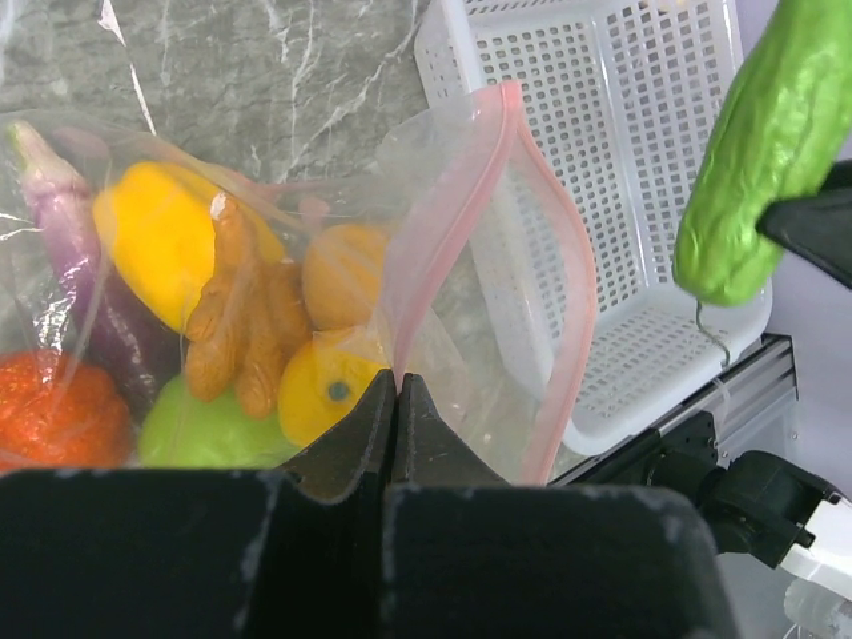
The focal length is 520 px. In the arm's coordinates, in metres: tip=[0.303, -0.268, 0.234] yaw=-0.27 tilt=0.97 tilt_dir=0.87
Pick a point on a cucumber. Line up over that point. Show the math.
Cucumber: pixel (779, 133)
Going straight down, the gripper lands at: (282, 350)
Error right in the picture: about 0.136 m
Error up in the picture: about 0.086 m
Picture right, in the arm's axes = (cos(yaw), sin(yaw)) = (cos(-0.27), sin(-0.27)) = (0.964, -0.267)
Picture up, in the arm's axes = (-sin(yaw), cos(yaw)) = (0.267, 0.964)
Move = error right * picture right + error up * picture up = 0.136 * (0.964, -0.267) + 0.086 * (0.267, 0.964) = (0.154, 0.047) m
Goal = tip + move = (0.303, -0.268) + (0.154, 0.047) = (0.457, -0.221) m
Length of the move = sqrt(0.154^2 + 0.047^2) = 0.161 m
Lined up before moving (within 0.02 m)? 0.161 >= 0.02, so no
